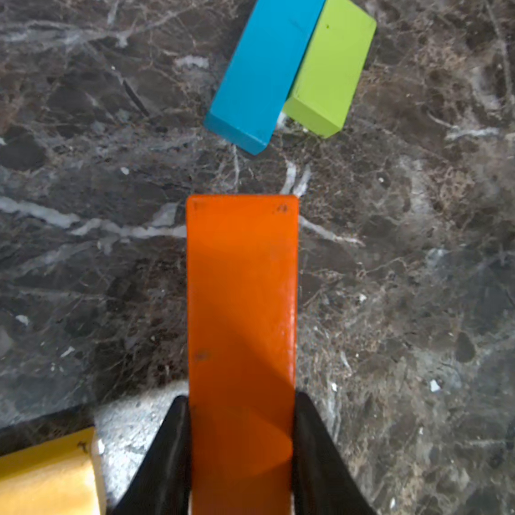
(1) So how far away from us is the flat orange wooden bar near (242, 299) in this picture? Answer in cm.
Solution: roughly 8.0 cm
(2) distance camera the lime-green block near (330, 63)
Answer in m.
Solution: roughly 0.149 m
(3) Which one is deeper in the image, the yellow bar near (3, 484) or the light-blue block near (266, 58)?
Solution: the light-blue block
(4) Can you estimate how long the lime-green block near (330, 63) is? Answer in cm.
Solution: roughly 6.4 cm
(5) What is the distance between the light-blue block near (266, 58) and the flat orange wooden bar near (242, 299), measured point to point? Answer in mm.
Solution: roughly 108 mm
